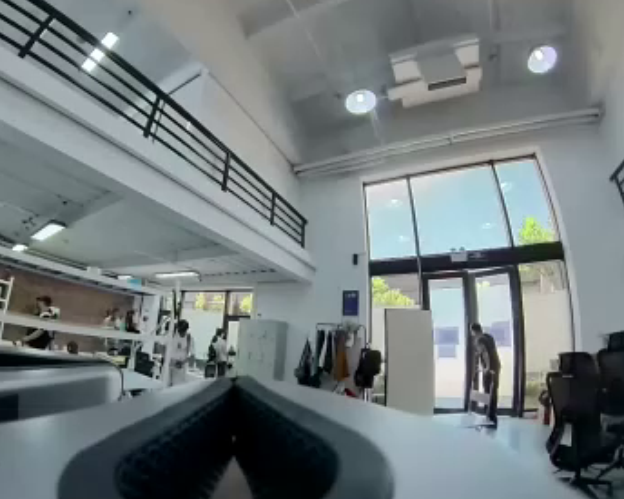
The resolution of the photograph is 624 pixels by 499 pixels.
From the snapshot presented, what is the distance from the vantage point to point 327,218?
598.6 cm

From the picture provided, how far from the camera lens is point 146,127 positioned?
2.33 metres

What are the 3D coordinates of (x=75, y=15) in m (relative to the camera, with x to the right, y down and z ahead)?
(-3.823, -4.252, 2.690)

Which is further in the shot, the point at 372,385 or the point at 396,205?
the point at 396,205

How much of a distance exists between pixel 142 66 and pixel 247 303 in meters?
5.73

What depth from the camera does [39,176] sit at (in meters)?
2.00

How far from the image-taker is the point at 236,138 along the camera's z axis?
4319 millimetres

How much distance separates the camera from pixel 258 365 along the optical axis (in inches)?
200.54

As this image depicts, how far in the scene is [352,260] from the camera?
18.152 feet

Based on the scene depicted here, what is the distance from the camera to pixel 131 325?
216.3cm

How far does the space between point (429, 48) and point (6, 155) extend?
5885 mm

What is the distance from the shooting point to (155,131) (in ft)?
9.04

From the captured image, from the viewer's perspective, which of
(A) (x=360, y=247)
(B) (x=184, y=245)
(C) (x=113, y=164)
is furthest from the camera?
(A) (x=360, y=247)

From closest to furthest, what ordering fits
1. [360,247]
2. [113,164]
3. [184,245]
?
[113,164]
[184,245]
[360,247]

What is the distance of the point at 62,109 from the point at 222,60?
328.4 centimetres

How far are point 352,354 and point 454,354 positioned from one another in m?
1.87

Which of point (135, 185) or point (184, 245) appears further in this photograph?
point (184, 245)

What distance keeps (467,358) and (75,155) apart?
6175mm

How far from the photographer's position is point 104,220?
3123 millimetres

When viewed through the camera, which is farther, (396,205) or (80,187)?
(396,205)

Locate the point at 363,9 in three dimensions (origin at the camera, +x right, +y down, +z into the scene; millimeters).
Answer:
(1117, -3991, 3880)

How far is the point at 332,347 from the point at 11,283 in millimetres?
7164

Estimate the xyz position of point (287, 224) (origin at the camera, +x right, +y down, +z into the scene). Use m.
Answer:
(-0.459, -0.490, 5.297)
